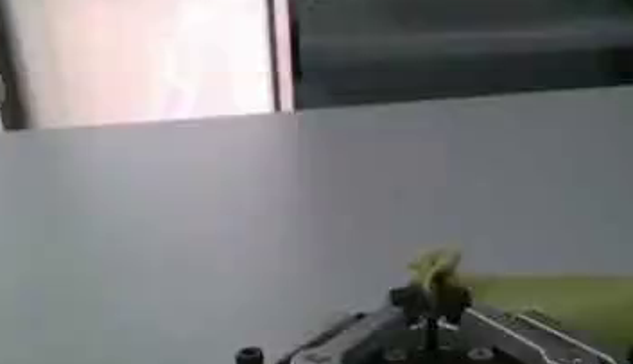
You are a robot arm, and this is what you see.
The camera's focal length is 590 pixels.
point 289,237 range from camera ... 0.4 metres.
point 223,15 depth value ... 1.6 metres.
far object point 330,133 vs point 440,6 ... Point 440,6.
lens-to-point 137,155 distance ... 0.5 metres.
point 468,9 depth from viewpoint ... 1.3 metres.
point 223,15 distance from point 330,133 ... 1.2 metres.
